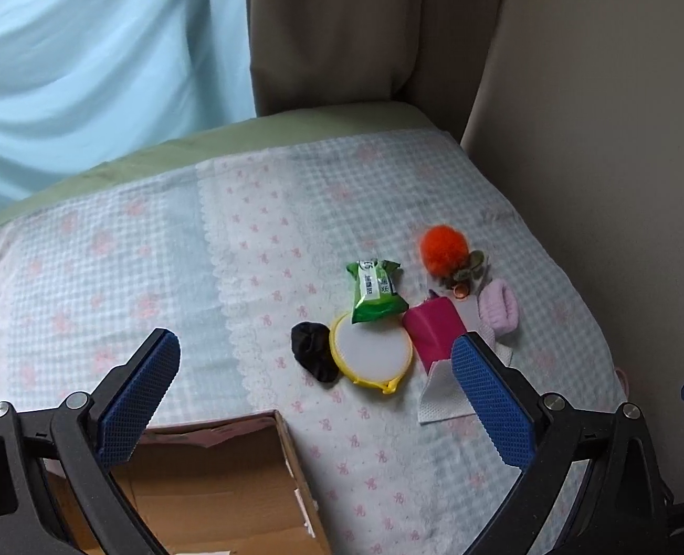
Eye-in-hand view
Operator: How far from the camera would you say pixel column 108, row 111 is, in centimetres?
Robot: 61.6
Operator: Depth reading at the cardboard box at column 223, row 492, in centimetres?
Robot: 30.7
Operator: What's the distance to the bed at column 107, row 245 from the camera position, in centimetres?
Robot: 44.5
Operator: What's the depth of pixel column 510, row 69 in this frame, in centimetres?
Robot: 57.1
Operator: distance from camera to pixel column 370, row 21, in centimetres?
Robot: 49.7
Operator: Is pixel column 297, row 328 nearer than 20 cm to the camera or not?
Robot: No.
